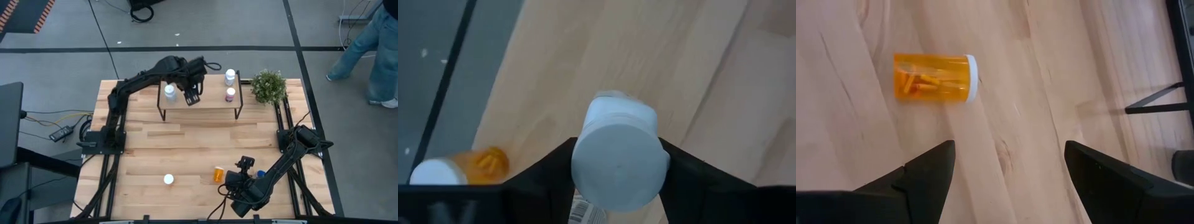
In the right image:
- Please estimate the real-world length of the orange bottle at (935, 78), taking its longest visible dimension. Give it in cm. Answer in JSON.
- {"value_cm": 7.1}
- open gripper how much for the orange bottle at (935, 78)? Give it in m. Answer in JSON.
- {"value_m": 0.042}
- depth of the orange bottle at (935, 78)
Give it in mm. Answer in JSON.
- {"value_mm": 176}
